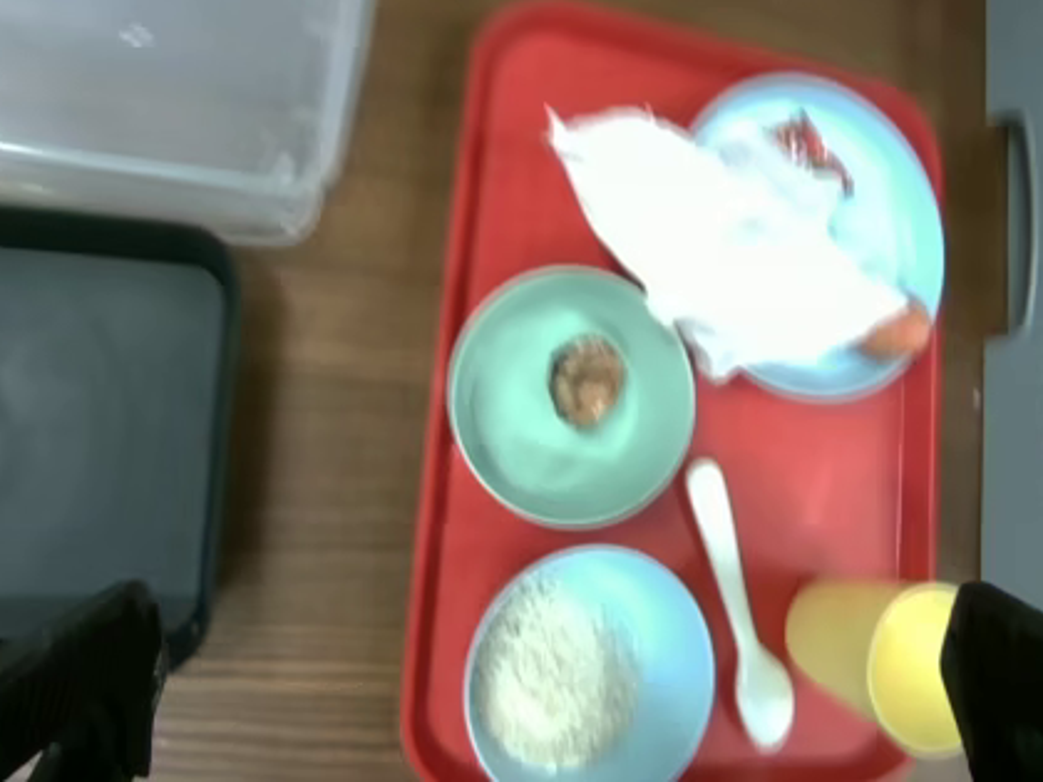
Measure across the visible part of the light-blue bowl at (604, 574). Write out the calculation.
True size ≈ 11.5 cm
Opposite edges: (468, 664), (713, 664)
Apparent size = 713 − 468 = 245 px
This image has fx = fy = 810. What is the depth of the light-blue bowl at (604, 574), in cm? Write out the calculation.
Depth = focal length × true size / apparent size = 810 × 11.5 / 245 = 38.0 cm
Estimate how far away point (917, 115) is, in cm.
49.6
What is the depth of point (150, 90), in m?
0.373
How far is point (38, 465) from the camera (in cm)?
34.1
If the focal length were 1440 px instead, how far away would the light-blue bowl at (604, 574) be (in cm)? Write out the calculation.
Depth = focal length × true size / apparent size = 1440 × 11.5 / 245 = 67.6 cm
